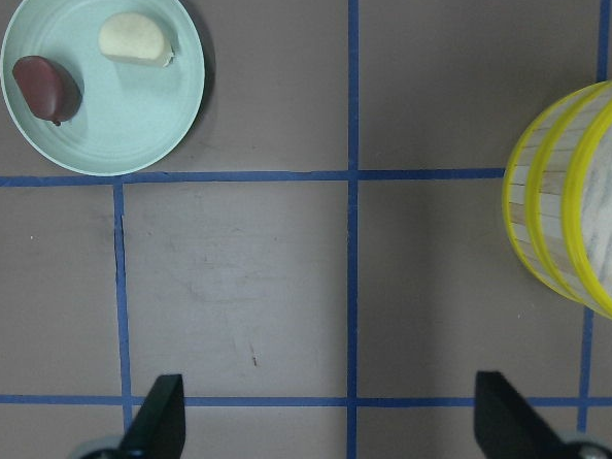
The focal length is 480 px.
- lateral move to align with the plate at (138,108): 0.16 meters to the left
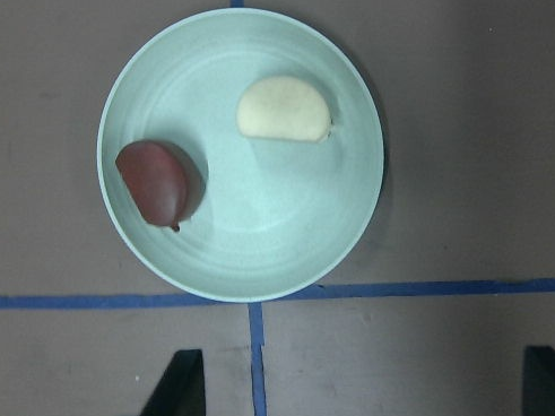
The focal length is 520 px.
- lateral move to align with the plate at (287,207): 0.04 meters to the left
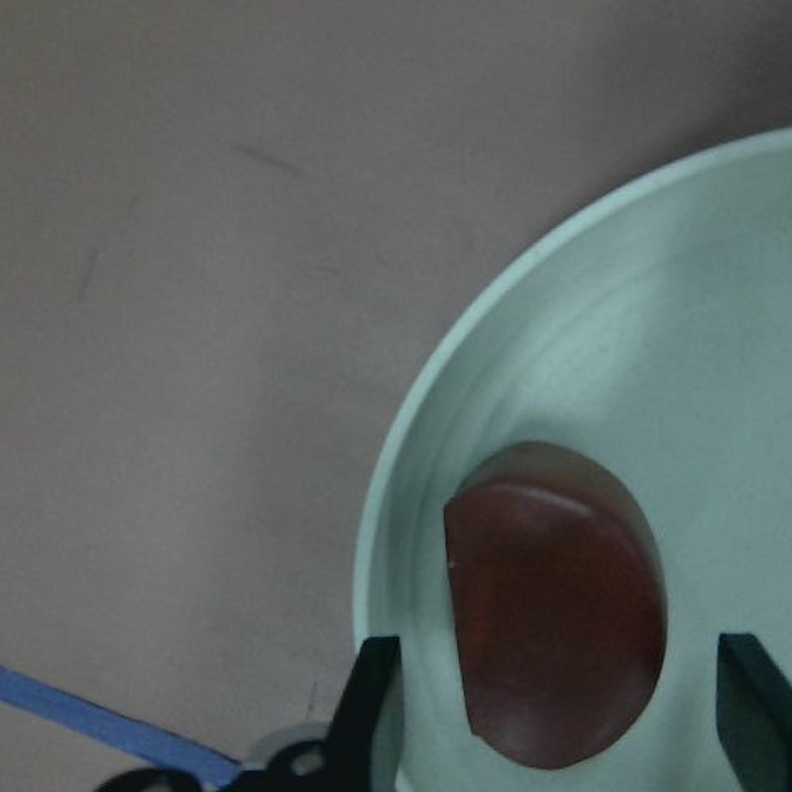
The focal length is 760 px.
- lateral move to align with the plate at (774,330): 0.05 meters to the right
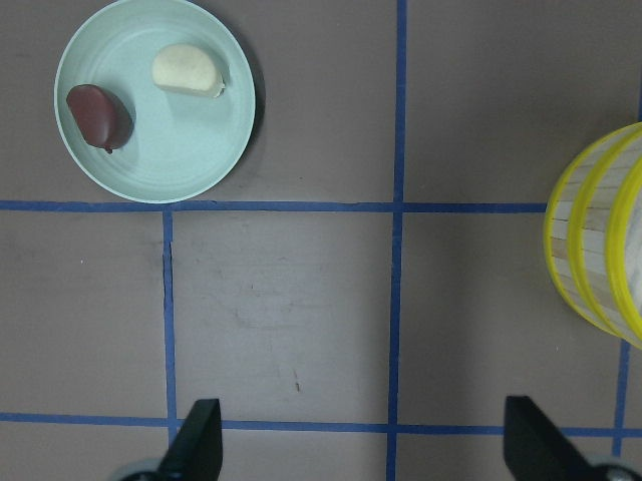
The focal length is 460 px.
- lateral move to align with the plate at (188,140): 0.15 meters to the left
